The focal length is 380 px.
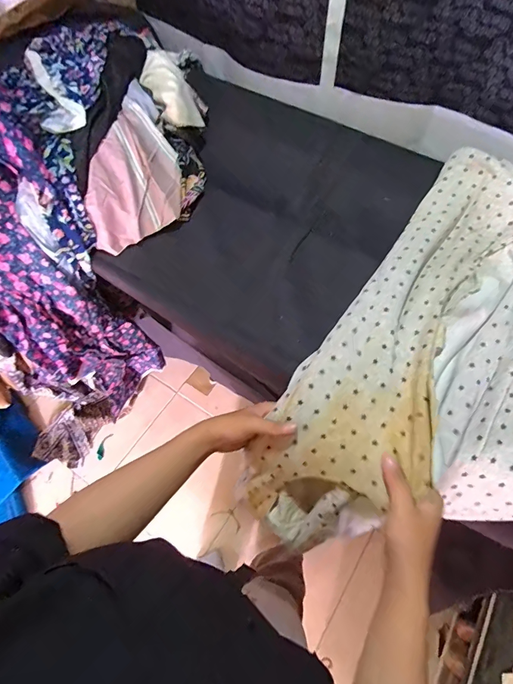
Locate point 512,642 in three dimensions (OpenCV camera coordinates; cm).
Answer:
(38.8, 45.5, 57.3)

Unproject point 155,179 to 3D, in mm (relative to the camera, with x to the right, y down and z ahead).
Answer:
(-153, -247, 582)

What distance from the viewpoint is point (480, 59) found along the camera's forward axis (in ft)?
2.218

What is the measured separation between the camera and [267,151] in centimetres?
67.7

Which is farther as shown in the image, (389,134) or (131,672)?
(389,134)

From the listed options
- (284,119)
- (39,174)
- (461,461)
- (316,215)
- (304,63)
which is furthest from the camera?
(304,63)

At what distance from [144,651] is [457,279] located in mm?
544

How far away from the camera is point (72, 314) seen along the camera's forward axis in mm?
601

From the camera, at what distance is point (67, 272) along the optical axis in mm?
561

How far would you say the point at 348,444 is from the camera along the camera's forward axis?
0.429 meters

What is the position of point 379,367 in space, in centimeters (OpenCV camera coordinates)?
(14.8, 3.0, 45.3)

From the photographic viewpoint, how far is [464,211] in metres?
0.575

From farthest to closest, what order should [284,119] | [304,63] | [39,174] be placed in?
[304,63]
[284,119]
[39,174]

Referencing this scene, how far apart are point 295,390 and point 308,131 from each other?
1.625ft

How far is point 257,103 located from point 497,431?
2.123 ft

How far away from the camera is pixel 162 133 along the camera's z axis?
60.7 centimetres

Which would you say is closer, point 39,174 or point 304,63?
point 39,174

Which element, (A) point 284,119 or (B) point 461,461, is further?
(A) point 284,119

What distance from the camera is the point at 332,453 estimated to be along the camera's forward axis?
0.436 meters

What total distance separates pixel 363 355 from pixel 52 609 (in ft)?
1.289

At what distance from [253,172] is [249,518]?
1.020 m

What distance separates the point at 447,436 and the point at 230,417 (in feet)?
0.796

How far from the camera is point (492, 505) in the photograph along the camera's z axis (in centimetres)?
45.3
